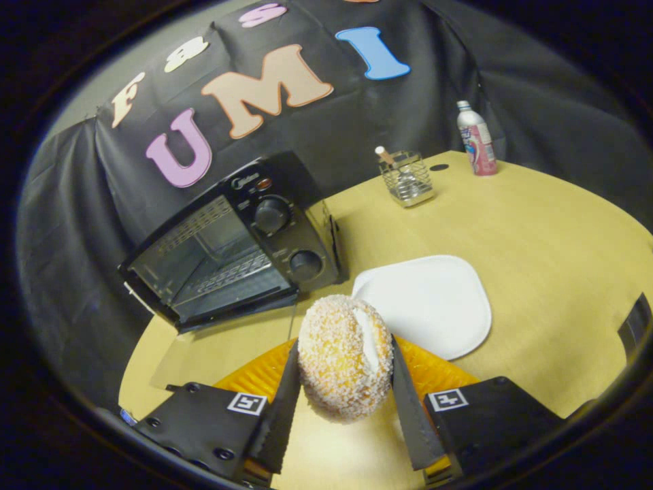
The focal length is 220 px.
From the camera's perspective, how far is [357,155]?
641mm

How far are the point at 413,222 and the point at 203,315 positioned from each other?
1.294 ft

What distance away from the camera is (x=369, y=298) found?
0.242m

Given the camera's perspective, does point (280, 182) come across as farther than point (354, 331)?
Yes

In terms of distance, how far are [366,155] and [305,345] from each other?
2.186ft

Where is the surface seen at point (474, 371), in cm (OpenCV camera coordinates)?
(11.1, 11.2, 11.5)

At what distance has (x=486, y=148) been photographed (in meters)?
0.317

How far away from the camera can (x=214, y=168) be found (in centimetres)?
65.8

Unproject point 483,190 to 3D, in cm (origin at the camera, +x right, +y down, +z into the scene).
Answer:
(29.0, -12.1, 32.9)

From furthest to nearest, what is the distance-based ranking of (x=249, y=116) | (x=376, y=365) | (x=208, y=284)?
(x=249, y=116), (x=208, y=284), (x=376, y=365)

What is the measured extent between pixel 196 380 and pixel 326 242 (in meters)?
0.308

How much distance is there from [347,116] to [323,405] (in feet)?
2.393

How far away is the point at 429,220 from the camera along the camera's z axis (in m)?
0.337

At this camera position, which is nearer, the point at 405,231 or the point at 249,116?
the point at 405,231

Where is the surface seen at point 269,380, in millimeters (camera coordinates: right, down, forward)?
(-29, 72, 84)

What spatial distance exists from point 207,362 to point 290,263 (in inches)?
8.96

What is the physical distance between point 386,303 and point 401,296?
19mm

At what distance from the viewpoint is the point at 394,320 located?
0.657ft

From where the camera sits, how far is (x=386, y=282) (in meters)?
0.252

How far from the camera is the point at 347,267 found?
1.084 feet

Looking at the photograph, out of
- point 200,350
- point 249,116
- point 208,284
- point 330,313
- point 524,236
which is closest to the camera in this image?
point 330,313

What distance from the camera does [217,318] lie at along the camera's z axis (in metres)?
0.307

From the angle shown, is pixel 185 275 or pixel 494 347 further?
pixel 185 275
